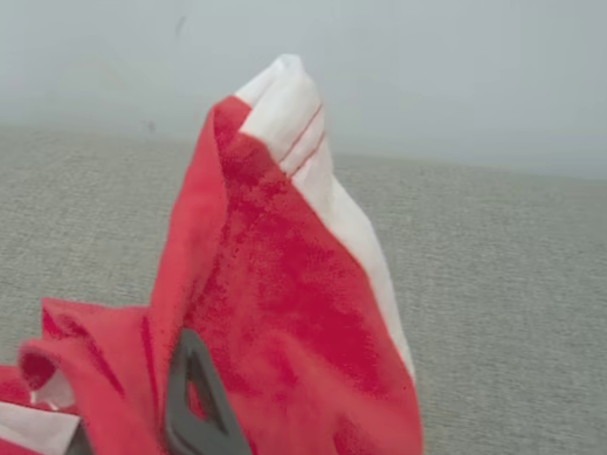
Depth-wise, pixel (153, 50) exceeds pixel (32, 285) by 10 in.
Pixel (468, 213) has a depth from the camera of 12 in.
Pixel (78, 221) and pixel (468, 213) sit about 8 in from each other.
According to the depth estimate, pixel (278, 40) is 19 in from the camera.
